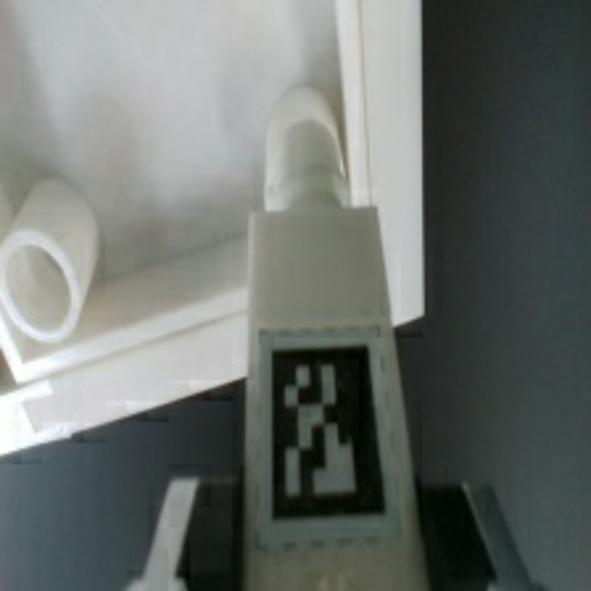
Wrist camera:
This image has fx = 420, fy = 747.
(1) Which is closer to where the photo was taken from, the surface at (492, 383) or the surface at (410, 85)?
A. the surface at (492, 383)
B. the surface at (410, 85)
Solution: B. the surface at (410, 85)
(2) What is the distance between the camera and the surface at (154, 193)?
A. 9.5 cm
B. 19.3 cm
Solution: B. 19.3 cm
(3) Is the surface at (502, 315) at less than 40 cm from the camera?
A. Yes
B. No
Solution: A. Yes
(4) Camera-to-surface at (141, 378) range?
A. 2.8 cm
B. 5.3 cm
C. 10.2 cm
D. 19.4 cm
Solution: D. 19.4 cm
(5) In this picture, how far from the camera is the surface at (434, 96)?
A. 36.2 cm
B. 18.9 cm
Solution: B. 18.9 cm
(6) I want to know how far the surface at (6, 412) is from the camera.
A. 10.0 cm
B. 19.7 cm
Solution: B. 19.7 cm
